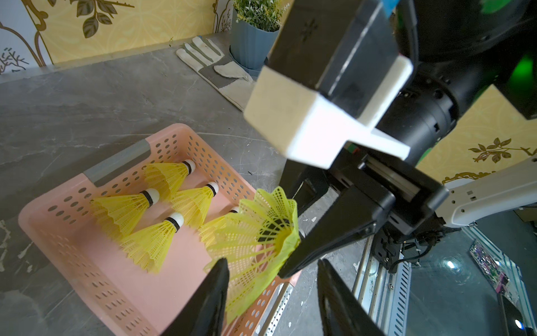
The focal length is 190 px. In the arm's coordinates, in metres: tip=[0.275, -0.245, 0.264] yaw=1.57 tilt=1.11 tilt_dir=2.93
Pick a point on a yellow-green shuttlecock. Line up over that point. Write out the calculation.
Yellow-green shuttlecock: at (146, 246)
Where the gripper would land: (206, 288)
Offset right in the image ≈ -0.088 m
Offset up in the image ≈ 0.040 m
Image right, in the arm's axes = (cos(yaw), sin(yaw)) = (cos(1.57), sin(1.57)) = (0.001, 1.000)
Image up, in the arm's axes = (-sin(yaw), cos(yaw)) = (-1.000, 0.001)
Move = offset right × image right + offset up × image up = -0.088 × (0.001, 1.000) + 0.040 × (-1.000, 0.001) = (-0.040, -0.088) m
New position = tip + move = (0.275, -0.245) + (-0.040, -0.088) = (0.235, -0.333) m
Length of the move = √((-0.040)² + (-0.088)²) = 0.097 m
Lined up to begin with (within 0.02 m)? 0.097 ≥ 0.02, so no
